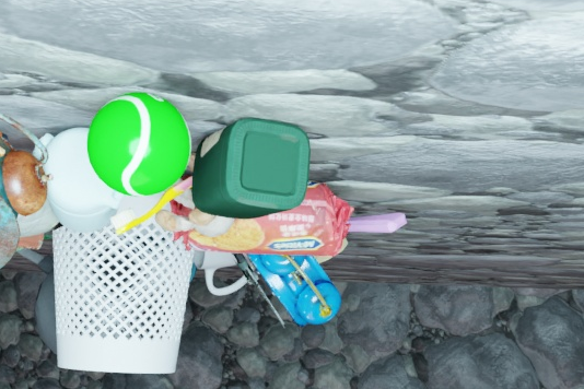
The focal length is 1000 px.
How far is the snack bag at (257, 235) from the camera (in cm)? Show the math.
Edge pixels: (175, 231), (344, 246)
Actual size parallel to the image plane: about 16.5 cm
Apparent size = sqrt((344 - 175)^2 + (246 - 231)^2) = 170 px
Depth = focal length * actual size / apparent size = 1000 * 16.5 / 170 = 97.1 cm
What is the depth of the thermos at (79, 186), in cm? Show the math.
Edge pixels: (48, 136), (98, 230)
Actual size parallel to the image plane: about 8.9 cm
Apparent size = sqrt((98 - 48)^2 + (230 - 136)^2) = 106 px
Depth = focal length * actual size / apparent size = 1000 * 8.9 / 106 = 84.0 cm
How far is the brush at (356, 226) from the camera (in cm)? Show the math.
Edge pixels: (316, 258), (406, 220)
Actual size parallel to the image plane: about 11.2 cm
Apparent size = sqrt((406 - 316)^2 + (258 - 220)^2) = 98 px
Depth = focal length * actual size / apparent size = 1000 * 11.2 / 98 = 114.3 cm
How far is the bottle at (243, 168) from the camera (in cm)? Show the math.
Edge pixels: (193, 168), (309, 168)
Actual size parallel to the image plane: about 8.6 cm
Apparent size = 309 - 193 = 116 px
Depth = focal length * actual size / apparent size = 1000 * 8.6 / 116 = 74.1 cm
